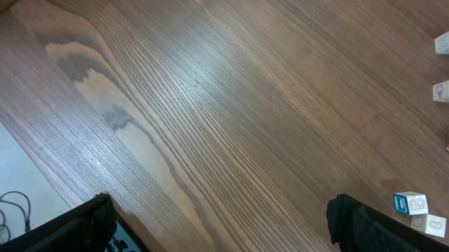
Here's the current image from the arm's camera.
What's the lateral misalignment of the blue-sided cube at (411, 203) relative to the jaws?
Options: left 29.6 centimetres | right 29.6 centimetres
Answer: right 29.6 centimetres
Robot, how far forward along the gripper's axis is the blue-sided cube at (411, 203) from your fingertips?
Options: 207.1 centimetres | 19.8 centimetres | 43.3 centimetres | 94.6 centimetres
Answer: 19.8 centimetres
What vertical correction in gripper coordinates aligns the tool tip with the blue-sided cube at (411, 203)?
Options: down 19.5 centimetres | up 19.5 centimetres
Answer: down 19.5 centimetres
